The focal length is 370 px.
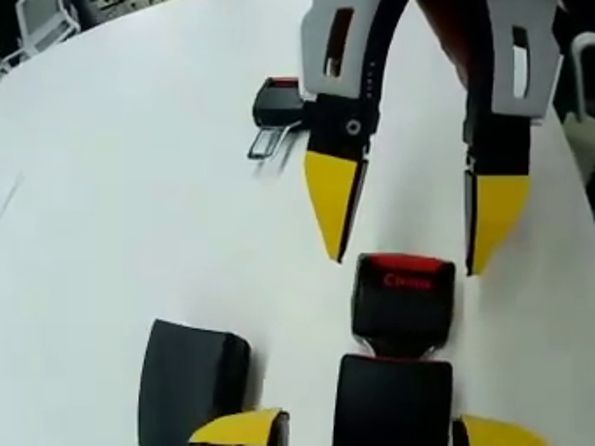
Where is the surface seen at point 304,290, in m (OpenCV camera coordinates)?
(0.004, 0.037, 0.203)

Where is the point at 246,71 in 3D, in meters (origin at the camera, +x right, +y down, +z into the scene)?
(-0.055, -0.150, 0.347)

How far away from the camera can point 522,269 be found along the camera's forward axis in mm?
181

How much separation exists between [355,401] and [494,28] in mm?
152

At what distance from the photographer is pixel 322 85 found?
0.135 metres

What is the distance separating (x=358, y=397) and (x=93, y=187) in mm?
281

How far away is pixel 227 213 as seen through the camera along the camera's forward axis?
9.65 inches

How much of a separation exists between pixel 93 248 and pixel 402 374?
0.236 meters

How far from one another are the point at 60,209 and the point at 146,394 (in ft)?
0.724

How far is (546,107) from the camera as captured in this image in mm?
110

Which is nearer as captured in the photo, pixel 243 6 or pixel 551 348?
pixel 551 348

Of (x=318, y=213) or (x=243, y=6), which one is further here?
(x=243, y=6)

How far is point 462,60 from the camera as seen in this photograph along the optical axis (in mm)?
137

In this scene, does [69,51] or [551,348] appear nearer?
[551,348]

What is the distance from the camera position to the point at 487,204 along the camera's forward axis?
12.7 centimetres

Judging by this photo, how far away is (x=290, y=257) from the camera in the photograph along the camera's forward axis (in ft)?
0.712

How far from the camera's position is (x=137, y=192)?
27.8cm

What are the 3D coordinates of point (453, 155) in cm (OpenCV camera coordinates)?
(10.7, -4.8, 23.8)

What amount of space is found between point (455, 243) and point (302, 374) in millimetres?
113

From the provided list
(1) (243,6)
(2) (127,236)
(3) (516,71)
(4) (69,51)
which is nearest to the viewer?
(3) (516,71)

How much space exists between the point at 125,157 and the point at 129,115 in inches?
2.77

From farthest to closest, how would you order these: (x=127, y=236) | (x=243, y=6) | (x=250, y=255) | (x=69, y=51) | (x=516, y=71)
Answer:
(x=69, y=51), (x=243, y=6), (x=127, y=236), (x=250, y=255), (x=516, y=71)

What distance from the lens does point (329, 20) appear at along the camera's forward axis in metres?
0.126
